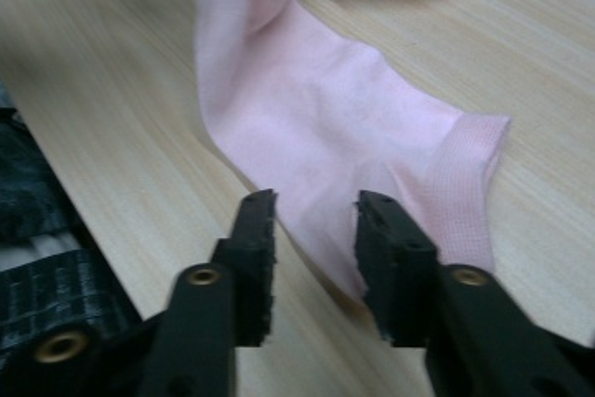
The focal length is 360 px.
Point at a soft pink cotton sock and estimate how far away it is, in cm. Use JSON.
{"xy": [323, 126], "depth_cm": 15.0}
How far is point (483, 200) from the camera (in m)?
0.132
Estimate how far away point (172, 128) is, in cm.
16.3
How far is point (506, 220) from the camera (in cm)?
12.9
